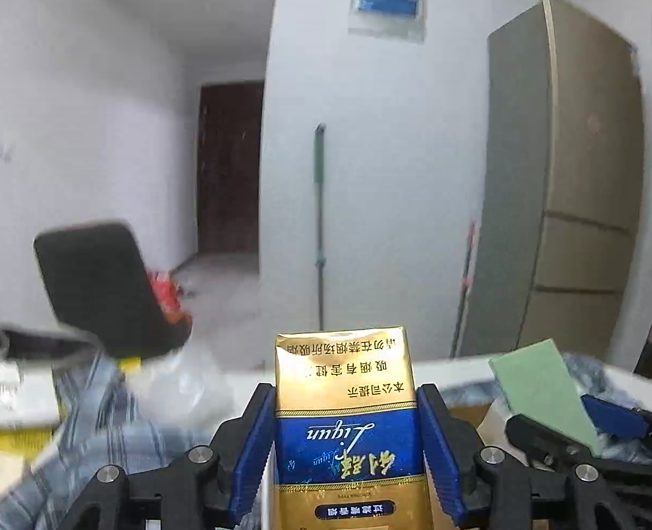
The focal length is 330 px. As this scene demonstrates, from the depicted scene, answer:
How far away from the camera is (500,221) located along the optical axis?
1155mm

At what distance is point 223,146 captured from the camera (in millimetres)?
3672

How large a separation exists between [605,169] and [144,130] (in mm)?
3064

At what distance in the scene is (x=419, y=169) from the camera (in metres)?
1.280

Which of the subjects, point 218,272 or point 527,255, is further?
point 218,272

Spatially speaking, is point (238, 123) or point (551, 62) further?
point (238, 123)

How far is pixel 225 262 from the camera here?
147.61 inches

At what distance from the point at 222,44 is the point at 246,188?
175.8 cm

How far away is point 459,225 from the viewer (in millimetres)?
1336

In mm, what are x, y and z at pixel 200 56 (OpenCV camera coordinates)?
(-1475, -2449, 3085)

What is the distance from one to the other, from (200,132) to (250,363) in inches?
120.78

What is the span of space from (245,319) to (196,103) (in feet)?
9.248

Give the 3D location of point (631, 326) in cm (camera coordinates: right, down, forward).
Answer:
(145.3, 23.6, 105.3)

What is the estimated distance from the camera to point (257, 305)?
257.6 centimetres

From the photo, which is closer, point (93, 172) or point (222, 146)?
point (93, 172)

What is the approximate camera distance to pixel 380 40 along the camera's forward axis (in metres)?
1.131

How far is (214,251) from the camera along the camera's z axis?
3.995 meters

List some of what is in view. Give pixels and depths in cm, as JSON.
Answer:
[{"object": "green pouch", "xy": [542, 389], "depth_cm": 15.2}, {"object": "black chair", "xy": [100, 287], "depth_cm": 71.0}, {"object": "plaid cloth", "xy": [95, 454], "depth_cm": 17.8}, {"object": "mop", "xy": [320, 222], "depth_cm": 130.8}]
